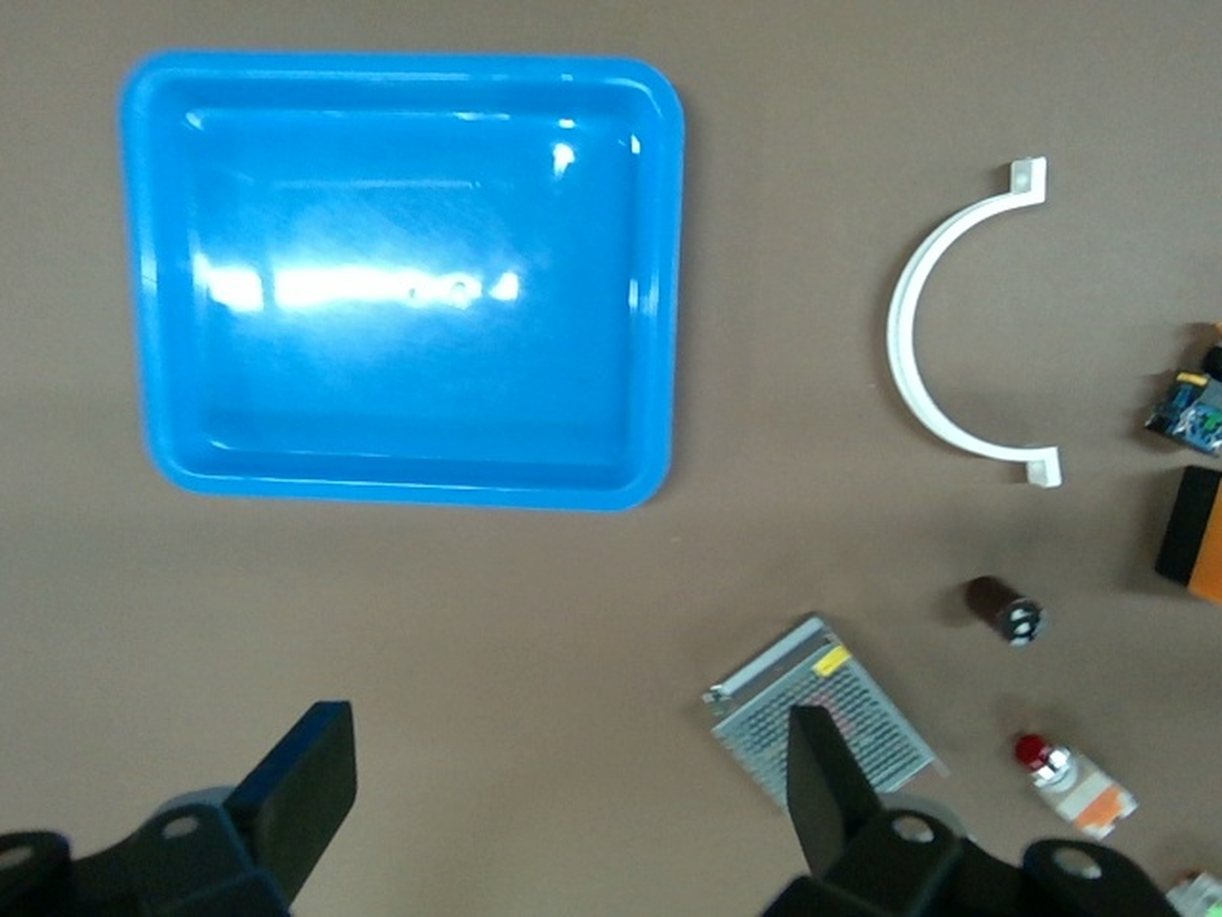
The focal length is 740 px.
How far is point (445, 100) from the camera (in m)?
0.440
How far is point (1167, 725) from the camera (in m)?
0.510
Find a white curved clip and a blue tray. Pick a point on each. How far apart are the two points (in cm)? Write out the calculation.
White curved clip: at (1028, 172), depth ≈ 43.1 cm
Blue tray: at (405, 262), depth ≈ 46.9 cm
Offset in the image plane ≈ 37.8 cm
Depth offset = 46.9 - 43.1 = 3.8 cm
Total distance = sqrt(offset in the image plane^2 + depth offset^2) = sqrt(37.8^2 + 3.8^2) = 38.0 cm
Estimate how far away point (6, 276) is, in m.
0.479
